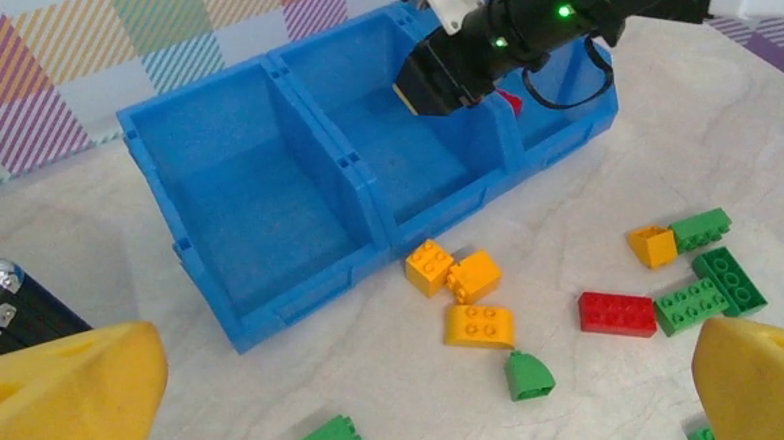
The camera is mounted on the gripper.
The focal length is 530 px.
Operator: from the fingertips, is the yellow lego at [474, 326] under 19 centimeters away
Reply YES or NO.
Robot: NO
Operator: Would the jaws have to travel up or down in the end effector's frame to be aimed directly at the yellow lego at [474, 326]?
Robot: down
